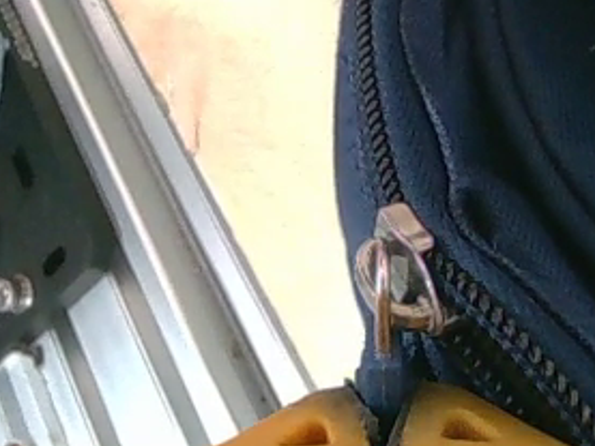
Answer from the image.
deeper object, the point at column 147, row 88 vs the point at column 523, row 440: The point at column 147, row 88.
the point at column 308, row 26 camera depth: 23 centimetres.
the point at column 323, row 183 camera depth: 22 centimetres.
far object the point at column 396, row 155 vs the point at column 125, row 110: The point at column 125, row 110.
